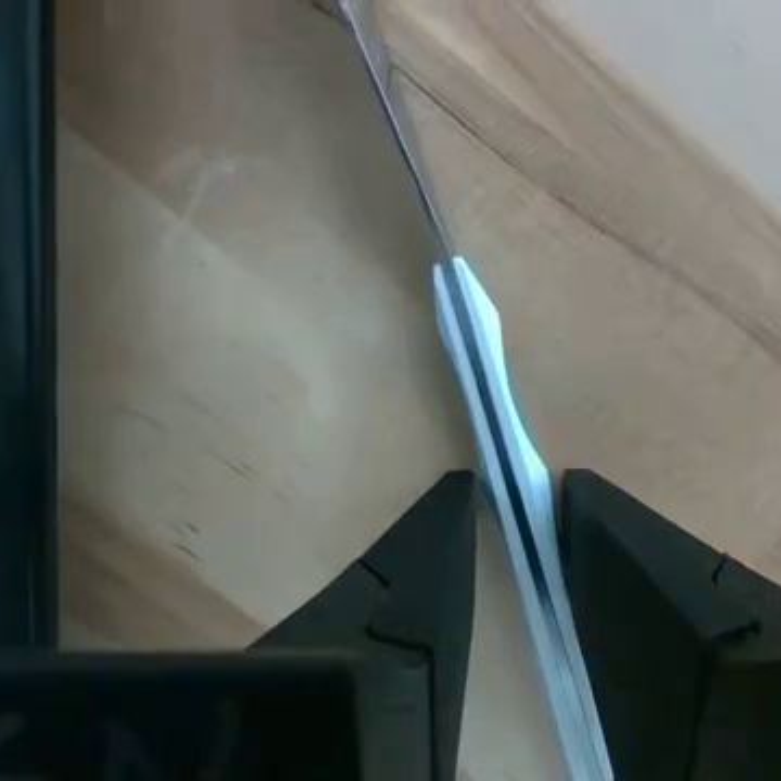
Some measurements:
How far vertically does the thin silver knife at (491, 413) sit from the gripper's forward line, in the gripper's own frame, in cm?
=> up 1.5
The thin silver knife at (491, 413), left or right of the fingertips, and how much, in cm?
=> left 0.7
